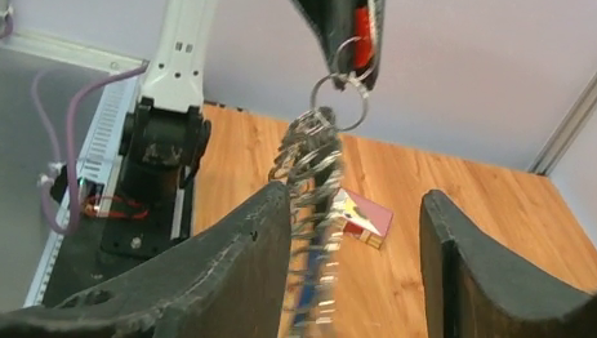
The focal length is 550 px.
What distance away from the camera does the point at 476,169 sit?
1.012 metres

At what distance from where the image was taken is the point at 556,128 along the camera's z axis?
1074 millimetres

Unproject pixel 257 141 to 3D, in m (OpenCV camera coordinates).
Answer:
(-0.059, -0.044, 0.864)

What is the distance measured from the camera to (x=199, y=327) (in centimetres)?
7.7

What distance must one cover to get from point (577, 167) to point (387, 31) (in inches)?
19.01

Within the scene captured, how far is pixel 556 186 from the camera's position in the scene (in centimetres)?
108.3

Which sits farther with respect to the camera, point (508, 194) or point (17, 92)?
point (508, 194)

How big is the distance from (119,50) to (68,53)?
0.072m

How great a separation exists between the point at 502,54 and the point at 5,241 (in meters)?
0.798

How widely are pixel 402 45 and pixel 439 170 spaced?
23.1 cm

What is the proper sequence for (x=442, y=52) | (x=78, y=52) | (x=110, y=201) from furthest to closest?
(x=442, y=52)
(x=78, y=52)
(x=110, y=201)

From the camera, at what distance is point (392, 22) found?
0.902 metres

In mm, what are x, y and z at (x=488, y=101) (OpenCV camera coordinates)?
(364, -129, 1018)

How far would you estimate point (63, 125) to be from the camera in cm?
75.7

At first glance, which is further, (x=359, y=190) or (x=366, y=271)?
(x=359, y=190)

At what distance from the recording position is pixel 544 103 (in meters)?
1.031

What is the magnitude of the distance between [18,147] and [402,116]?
24.41 inches

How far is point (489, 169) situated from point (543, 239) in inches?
6.94

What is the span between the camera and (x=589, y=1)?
0.899 m

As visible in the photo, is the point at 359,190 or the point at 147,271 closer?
the point at 147,271

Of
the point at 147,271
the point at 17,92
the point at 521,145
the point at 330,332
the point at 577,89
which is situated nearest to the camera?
the point at 147,271

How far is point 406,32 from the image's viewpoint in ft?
3.005

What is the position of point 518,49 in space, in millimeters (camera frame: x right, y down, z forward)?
(401, -216, 951)
